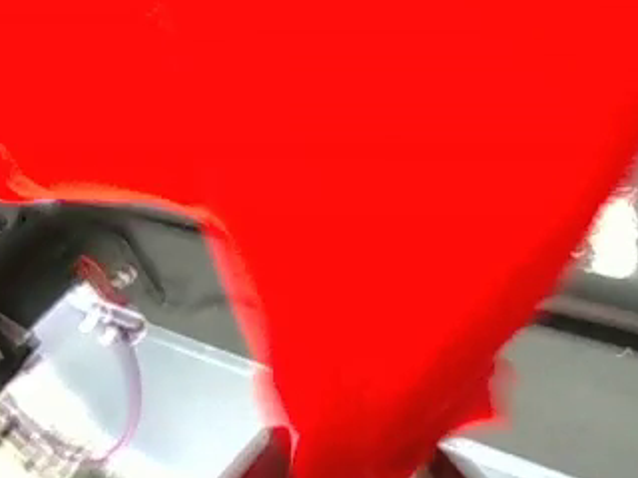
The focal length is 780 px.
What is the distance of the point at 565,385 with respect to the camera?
1.182 feet

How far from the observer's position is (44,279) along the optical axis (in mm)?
559

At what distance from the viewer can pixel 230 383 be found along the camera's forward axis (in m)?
0.605

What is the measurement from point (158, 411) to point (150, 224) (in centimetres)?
33.9

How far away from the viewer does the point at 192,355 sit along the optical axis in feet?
2.000

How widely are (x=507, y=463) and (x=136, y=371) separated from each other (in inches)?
15.61

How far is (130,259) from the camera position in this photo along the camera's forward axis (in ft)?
1.772

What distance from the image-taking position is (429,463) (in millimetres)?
117

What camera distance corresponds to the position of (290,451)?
12.6cm

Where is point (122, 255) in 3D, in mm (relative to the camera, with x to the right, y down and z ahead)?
(-133, 13, 543)

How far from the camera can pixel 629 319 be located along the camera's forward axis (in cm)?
30.9

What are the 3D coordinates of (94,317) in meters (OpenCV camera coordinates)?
(-0.192, 0.069, 0.677)

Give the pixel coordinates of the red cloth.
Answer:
(353, 449)
